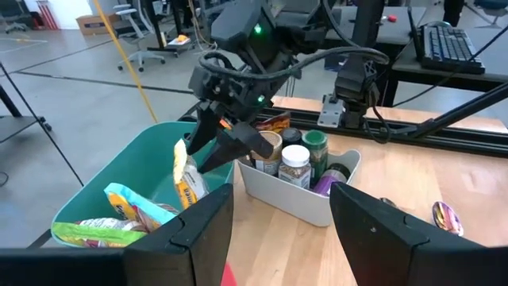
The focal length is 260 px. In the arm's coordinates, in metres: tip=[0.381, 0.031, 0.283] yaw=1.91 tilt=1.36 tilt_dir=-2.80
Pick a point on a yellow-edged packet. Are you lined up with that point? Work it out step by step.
Yellow-edged packet: at (184, 176)
Where the gripper would land if lowered straight down: below the image
Offset right in the image ≈ -0.115 m
Offset up in the image ≈ 0.197 m
Image right, in the arm's axes = (cos(yaw), sin(yaw)) = (cos(1.91), sin(1.91)) = (-0.333, 0.943)
Image up, in the arm's axes = (-sin(yaw), cos(yaw)) = (-0.943, -0.333)
Move = offset right * image right + offset up * image up = -0.115 * (-0.333, 0.943) + 0.197 * (-0.943, -0.333) = (-0.147, -0.174) m
Goal = tip + move = (0.381, 0.031) + (-0.147, -0.174) = (0.234, -0.143) m
Distance to move = sqrt((-0.147)^2 + (-0.174)^2) = 0.228 m
Lined up (within 0.02 m)? 0.228 >= 0.02, so no
